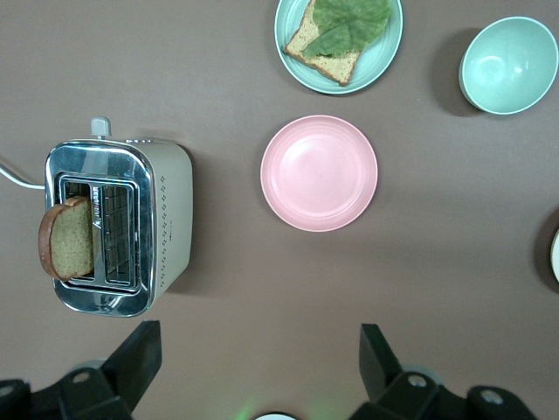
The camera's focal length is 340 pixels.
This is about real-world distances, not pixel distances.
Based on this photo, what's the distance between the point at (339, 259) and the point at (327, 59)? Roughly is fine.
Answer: 343 millimetres
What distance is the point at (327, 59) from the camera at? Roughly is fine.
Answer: 536 millimetres
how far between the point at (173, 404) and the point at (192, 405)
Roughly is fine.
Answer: 42 millimetres
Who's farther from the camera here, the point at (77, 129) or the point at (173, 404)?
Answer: the point at (173, 404)
